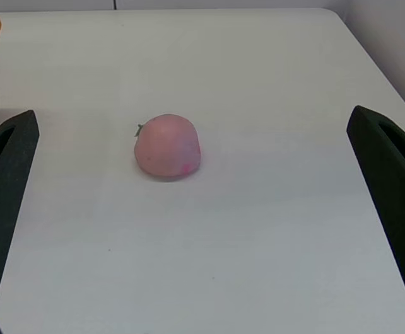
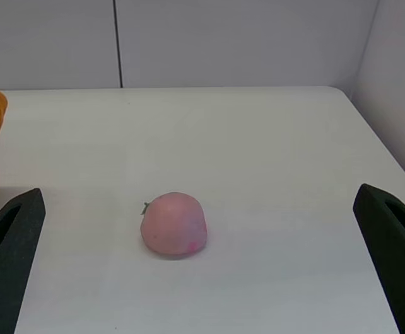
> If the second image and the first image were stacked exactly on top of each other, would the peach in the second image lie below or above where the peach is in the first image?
below
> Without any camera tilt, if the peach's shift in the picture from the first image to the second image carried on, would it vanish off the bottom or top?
bottom
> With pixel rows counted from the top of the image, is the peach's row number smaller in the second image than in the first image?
no
